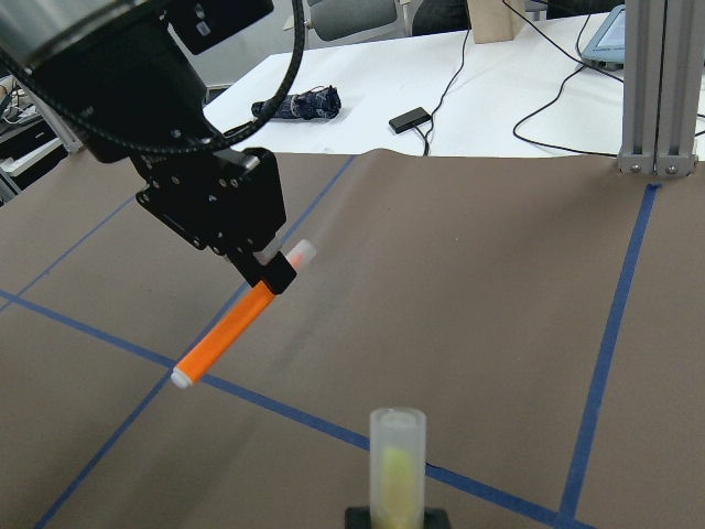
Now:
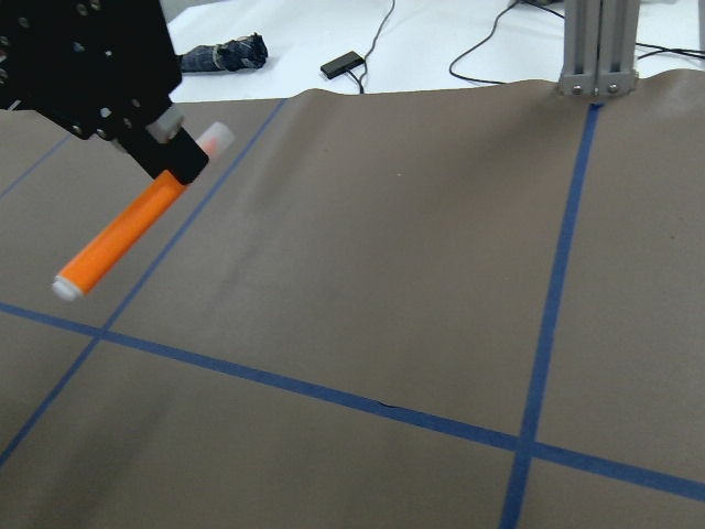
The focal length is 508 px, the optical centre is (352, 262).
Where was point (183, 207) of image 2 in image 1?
hidden
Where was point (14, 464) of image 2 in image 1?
[95, 480]
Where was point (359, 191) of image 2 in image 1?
[419, 252]
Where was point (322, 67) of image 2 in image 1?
[390, 121]
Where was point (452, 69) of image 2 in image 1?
[515, 131]
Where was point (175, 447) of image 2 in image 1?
[236, 482]
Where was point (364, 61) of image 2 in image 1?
[430, 117]
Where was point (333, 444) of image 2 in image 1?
hidden
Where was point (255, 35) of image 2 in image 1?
[330, 88]
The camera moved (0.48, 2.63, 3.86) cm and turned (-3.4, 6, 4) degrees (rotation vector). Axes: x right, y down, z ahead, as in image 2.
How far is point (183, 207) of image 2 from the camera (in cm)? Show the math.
Same point in image 1: hidden, so can't triangulate
Depth by eye ≈ 60.2 cm
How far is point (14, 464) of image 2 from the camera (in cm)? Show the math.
Same point in image 1: (95, 480)
Lens distortion: small
With the camera's turn undone = (95, 480) rotated by (3.4, -6, -4) degrees = (48, 476)
Disparity in x = 48 - 14 = 34 px
Pixels from centre = 48 - 352 = -304 px
Depth = (focal length × move right - pixels from centre × move ahead) / disparity = (508 × 0.48 - (-304) × 3.86) / 34 = (243.84 - (-1173.44)) / 34 = 1417.28 / 34 = 41.7 cm
